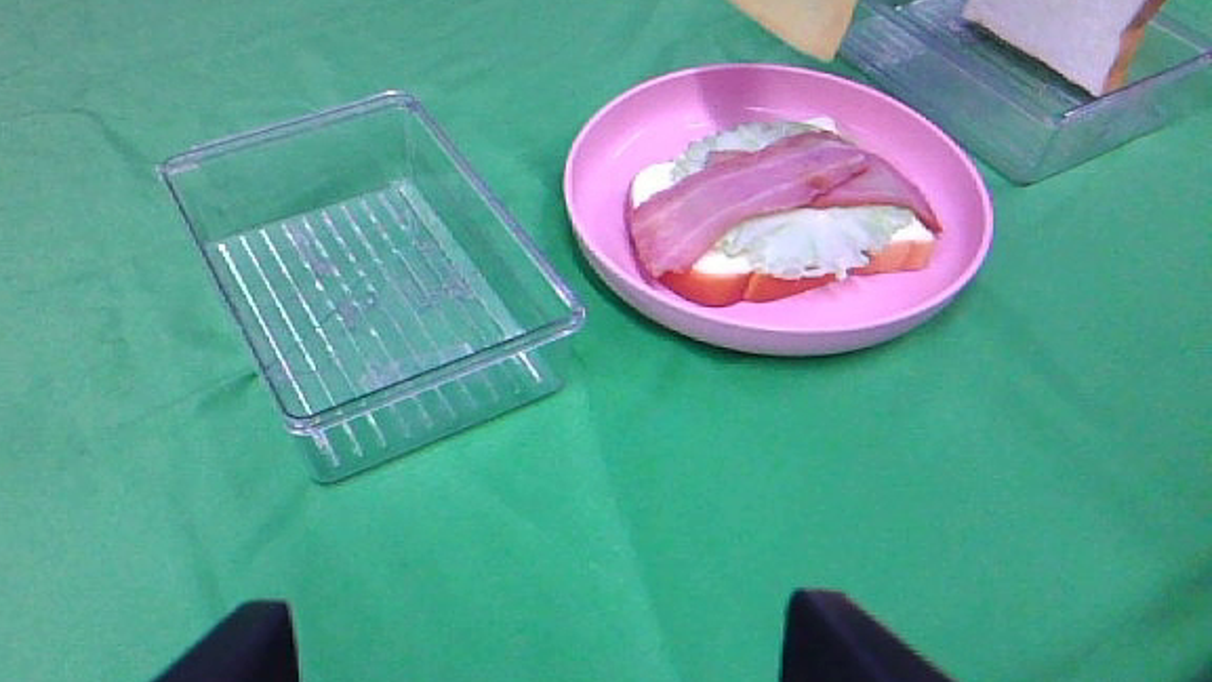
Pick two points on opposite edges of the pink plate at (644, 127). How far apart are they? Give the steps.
Actual size: about 20.8 cm
Edge pixels: (565, 192), (991, 228)
Size in the image = sqrt((991 - 565)^2 + (228 - 192)^2) = 428 px
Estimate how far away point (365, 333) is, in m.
0.495
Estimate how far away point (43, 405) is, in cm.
46.6
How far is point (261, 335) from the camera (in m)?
0.494
